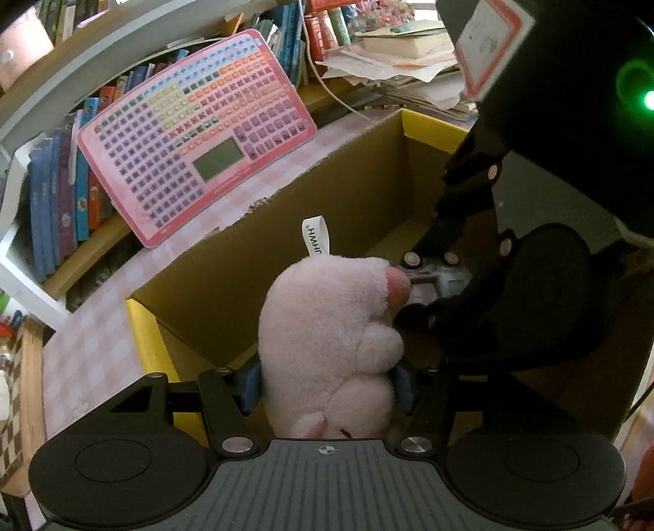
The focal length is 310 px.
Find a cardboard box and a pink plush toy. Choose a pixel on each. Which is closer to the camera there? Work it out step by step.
Cardboard box: at (375, 190), depth: about 23.4 cm
Pink plush toy: at (330, 345), depth: about 11.7 cm
Compare the depths: 11.7 < 23.4
Answer: pink plush toy
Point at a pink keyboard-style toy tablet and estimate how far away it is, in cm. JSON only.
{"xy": [184, 137], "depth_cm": 35.8}
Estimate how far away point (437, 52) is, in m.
0.340
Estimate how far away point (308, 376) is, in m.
0.115
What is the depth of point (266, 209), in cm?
18.4
